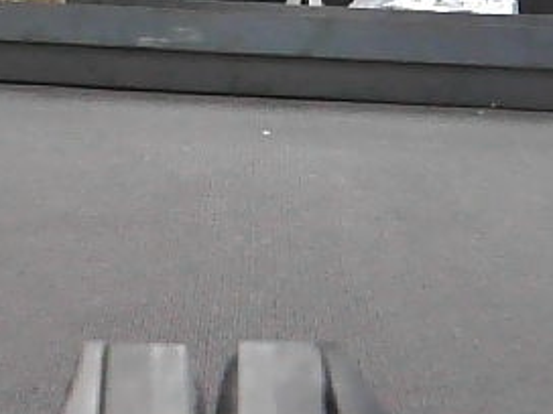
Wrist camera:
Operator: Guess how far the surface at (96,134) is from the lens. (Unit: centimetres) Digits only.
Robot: 77.4
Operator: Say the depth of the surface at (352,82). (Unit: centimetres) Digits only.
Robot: 90.9
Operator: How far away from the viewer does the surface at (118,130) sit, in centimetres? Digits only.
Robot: 78.8
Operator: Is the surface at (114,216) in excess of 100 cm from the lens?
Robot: No
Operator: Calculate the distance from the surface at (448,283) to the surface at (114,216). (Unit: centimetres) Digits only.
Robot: 20.7
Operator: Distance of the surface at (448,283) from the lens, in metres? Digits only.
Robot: 0.566
